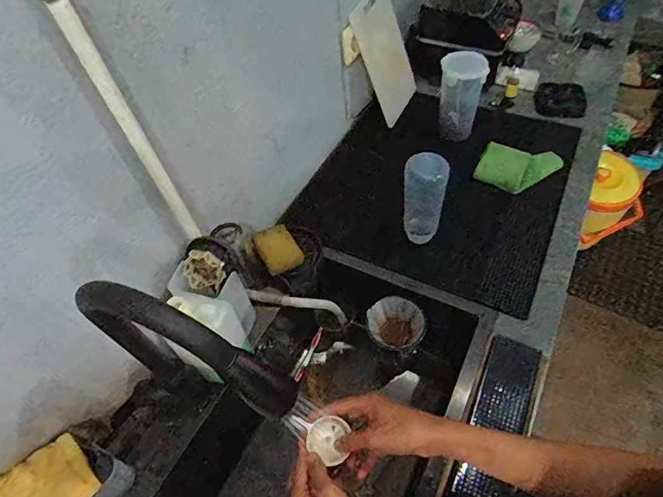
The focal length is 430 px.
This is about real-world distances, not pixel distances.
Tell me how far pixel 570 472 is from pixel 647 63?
6.098ft

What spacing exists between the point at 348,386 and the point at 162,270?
0.514 meters

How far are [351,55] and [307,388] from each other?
0.790 meters

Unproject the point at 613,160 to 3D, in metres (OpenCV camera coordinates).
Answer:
(1.199, -0.376, 1.760)

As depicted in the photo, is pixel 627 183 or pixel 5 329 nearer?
pixel 5 329

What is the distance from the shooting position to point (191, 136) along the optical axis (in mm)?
684

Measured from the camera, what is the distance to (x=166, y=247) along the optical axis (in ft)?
2.270

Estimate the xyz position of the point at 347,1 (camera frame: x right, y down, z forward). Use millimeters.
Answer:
(36, -549, 951)

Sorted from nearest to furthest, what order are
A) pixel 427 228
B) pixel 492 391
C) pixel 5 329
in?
pixel 5 329, pixel 492 391, pixel 427 228

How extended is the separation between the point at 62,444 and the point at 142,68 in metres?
0.520

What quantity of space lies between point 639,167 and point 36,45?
7.489 feet

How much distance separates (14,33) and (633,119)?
2.358 m

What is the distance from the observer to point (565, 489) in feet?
1.518

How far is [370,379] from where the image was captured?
0.999 m

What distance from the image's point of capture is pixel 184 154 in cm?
68.5

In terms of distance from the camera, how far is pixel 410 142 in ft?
3.963

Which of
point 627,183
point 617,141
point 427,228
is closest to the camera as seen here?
point 427,228

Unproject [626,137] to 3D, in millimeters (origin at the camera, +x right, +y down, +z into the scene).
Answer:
(1411, -530, 1982)

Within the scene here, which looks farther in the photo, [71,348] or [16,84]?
[71,348]

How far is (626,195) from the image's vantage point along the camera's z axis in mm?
1846

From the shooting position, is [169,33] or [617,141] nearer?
[169,33]

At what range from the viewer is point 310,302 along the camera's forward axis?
0.861 meters

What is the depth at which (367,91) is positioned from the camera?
3.668 ft
